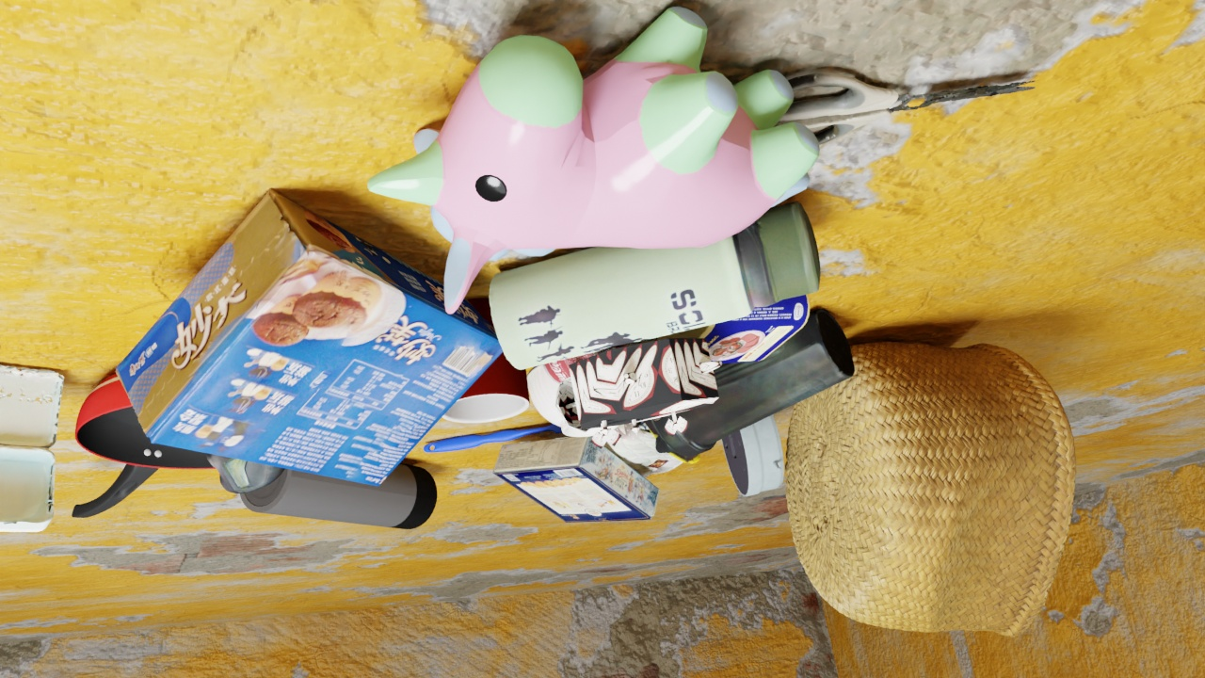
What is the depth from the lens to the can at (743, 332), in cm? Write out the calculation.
Edges: (681, 337), (804, 295)
Actual size parallel to the image plane ≈ 11.0 cm
Size in pixels = √((804 − 681)² + (337 − 295)²) = 130 px
Focal length ≈ 860 px
Distance = focal length × actual size ÷ size in pixels = 860 × 11.0 ÷ 130 = 72.8 cm
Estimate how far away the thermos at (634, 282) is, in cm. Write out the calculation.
Edges: (492, 323), (817, 248)
Actual size parallel to the image plane ≈ 24.3 cm
Size in pixels = √((817 − 492)² + (323 − 248)²) = 334 px
Distance = focal length × actual size ÷ size in pixels = 860 × 24.3 ÷ 334 = 62.6 cm
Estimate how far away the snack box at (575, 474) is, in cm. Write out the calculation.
Edges: (520, 441), (637, 518)
Actual size parallel to the image plane ≈ 16.9 cm
Size in pixels = √((637 − 520)² + (518 − 441)²) = 140 px
Distance = focal length × actual size ÷ size in pixels = 860 × 16.9 ÷ 140 = 103.8 cm
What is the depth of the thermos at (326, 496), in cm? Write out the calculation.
Edges: (240, 496), (436, 496)
Actual size parallel to the image plane ≈ 23.4 cm
Size in pixels = 436 − 240 = 196 px
Distance = focal length × actual size ÷ size in pixels = 860 × 23.4 ÷ 196 = 102.7 cm
